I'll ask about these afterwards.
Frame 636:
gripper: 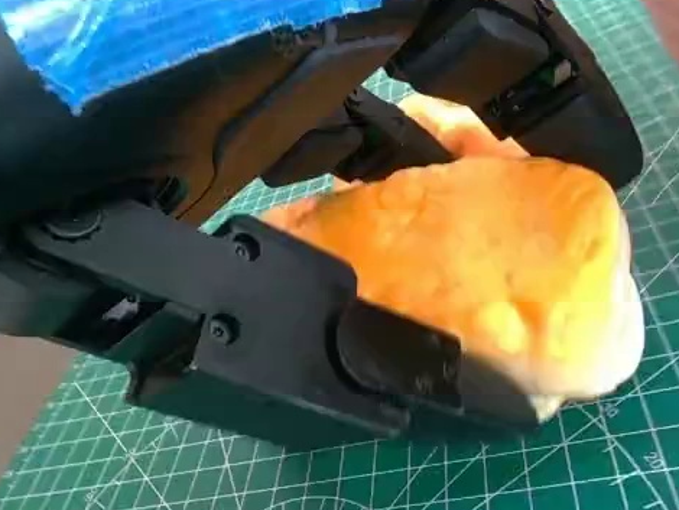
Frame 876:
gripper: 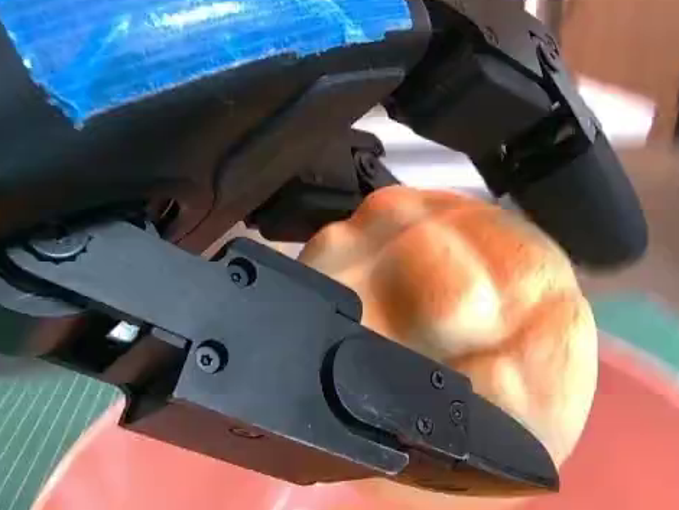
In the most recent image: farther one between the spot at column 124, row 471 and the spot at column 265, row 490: The spot at column 265, row 490
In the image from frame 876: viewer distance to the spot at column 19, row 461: 31.6 centimeters
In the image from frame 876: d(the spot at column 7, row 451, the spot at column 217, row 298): 32.1 centimeters
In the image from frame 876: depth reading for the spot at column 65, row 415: 35.1 centimeters
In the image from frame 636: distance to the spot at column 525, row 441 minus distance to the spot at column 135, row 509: -3.7 centimeters
